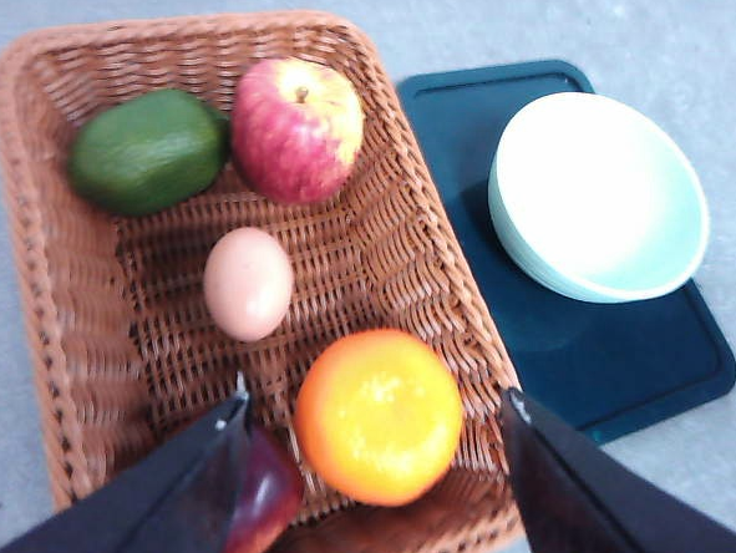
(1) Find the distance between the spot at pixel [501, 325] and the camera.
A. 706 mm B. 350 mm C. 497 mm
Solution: B. 350 mm
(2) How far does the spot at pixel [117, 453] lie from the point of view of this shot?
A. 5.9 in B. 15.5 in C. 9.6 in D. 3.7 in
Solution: C. 9.6 in
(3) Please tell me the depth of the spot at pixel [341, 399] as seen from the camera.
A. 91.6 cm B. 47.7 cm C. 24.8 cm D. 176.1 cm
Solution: C. 24.8 cm
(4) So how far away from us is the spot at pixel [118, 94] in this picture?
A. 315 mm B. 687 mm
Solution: A. 315 mm
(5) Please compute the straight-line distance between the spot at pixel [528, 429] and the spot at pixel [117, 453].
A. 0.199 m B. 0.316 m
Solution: A. 0.199 m
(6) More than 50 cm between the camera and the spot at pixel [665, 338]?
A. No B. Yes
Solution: A. No
